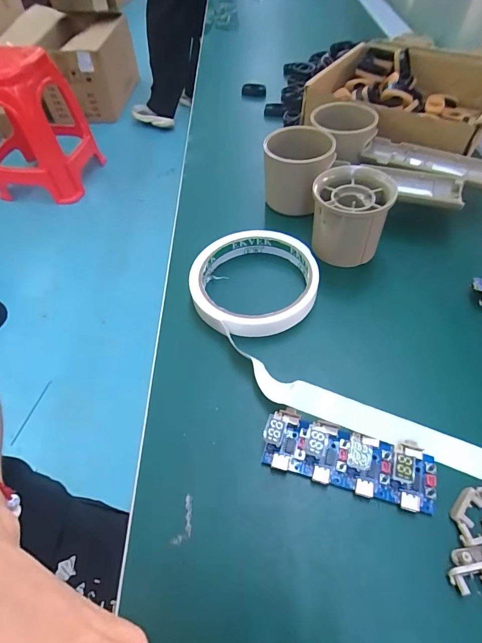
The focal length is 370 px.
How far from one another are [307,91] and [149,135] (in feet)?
5.38

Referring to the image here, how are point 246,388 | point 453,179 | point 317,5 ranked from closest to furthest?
point 246,388 → point 453,179 → point 317,5

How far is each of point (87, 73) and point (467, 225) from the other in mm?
1889

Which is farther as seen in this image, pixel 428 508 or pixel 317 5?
pixel 317 5

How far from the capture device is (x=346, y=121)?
31.3 centimetres

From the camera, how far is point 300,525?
0.18 meters

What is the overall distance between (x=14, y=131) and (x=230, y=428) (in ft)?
5.48

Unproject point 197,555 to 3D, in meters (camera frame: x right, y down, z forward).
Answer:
(-0.021, 0.112, 0.177)

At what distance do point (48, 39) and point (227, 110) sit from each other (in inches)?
76.70

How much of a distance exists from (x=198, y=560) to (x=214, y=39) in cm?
76.5

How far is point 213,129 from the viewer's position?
447 mm

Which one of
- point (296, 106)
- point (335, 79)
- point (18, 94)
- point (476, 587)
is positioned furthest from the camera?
point (18, 94)

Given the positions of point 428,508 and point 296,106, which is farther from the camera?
point 296,106

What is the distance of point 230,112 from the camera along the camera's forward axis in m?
0.47

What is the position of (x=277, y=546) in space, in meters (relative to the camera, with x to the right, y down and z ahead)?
(0.017, 0.107, 0.176)

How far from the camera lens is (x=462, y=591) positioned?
159mm

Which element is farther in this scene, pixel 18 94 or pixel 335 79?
pixel 18 94

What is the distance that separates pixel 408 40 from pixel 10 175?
4.789 ft

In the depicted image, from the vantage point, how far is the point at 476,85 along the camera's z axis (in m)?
0.38

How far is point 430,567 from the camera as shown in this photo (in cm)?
16.9

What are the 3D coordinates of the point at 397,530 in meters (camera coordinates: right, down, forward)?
(0.077, 0.102, 0.180)

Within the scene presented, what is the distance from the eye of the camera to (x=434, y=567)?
0.553ft

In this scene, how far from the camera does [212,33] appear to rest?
64.2 centimetres
